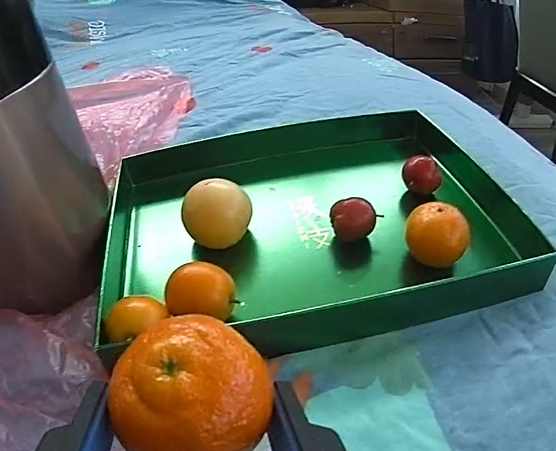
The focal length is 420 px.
Give me the depth of pixel (343, 28). I need it in cm. Pixel (343, 28) sits about 152.9 cm away.
depth from camera for pixel (249, 88)
I need it in cm. About 55.6 cm.
Identify whichever of pixel (478, 19) and pixel (304, 203) lies farther from the camera. My answer is pixel (478, 19).
Would you say pixel (265, 228) or pixel (128, 21) is farther from the camera? That's pixel (128, 21).
Estimate the real-world distance between pixel (304, 203) and pixel (493, 241). I need it in cm. Close to 15.4 cm.
